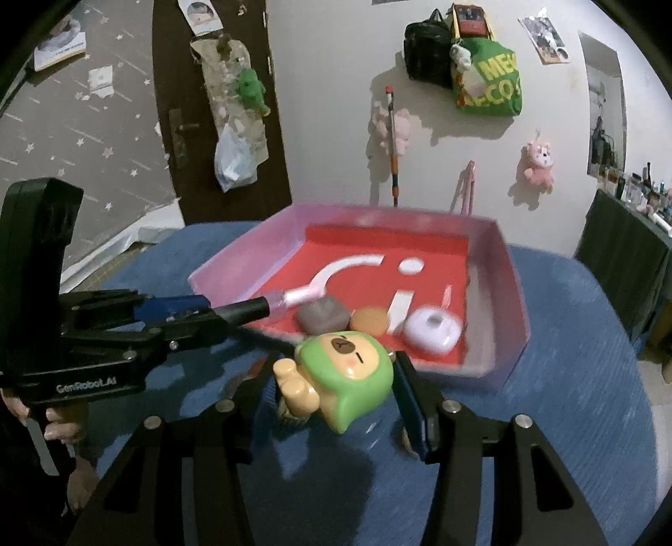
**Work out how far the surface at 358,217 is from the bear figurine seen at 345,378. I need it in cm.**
Approximately 31.6 cm

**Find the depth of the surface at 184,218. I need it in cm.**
Approximately 86.0 cm

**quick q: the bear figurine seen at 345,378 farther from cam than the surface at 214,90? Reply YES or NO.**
NO

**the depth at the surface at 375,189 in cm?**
Approximately 133.9 cm

